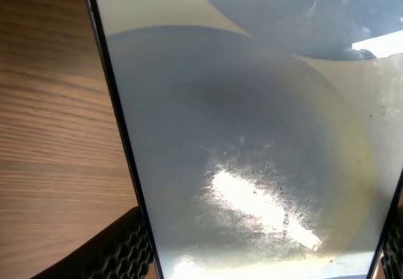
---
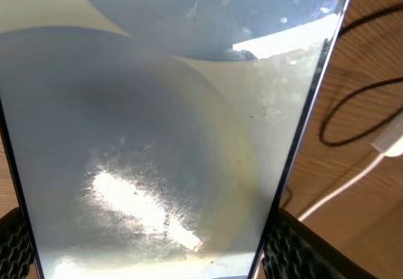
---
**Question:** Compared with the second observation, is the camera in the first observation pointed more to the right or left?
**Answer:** left

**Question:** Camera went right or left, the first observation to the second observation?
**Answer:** right

